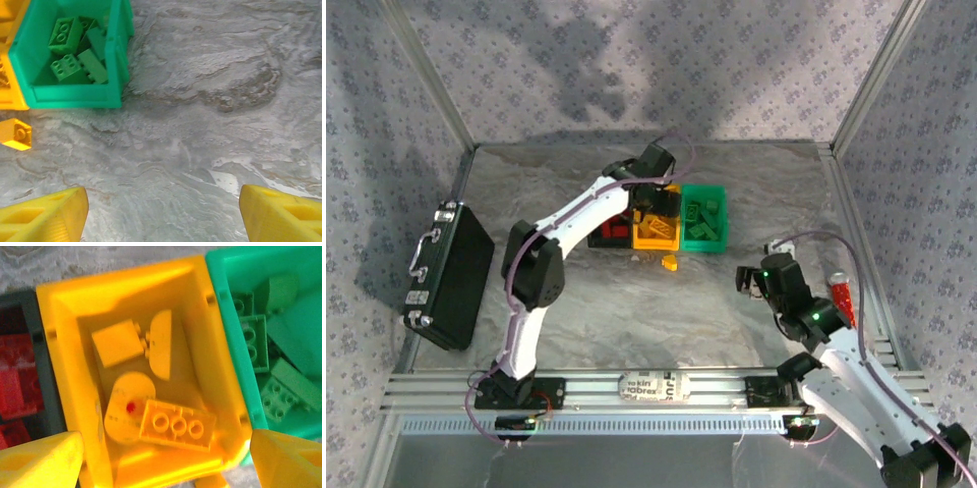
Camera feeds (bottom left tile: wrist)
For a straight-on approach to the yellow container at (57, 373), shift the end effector 71 mm to the left and 13 mm up.
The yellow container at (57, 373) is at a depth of 129 mm.
